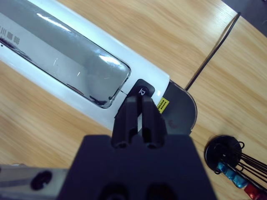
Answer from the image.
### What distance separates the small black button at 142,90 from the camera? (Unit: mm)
121

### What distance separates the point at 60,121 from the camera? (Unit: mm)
339

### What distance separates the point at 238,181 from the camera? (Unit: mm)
264

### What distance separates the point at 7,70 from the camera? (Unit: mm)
325

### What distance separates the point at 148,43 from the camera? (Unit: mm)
335

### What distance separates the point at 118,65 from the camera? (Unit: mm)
121

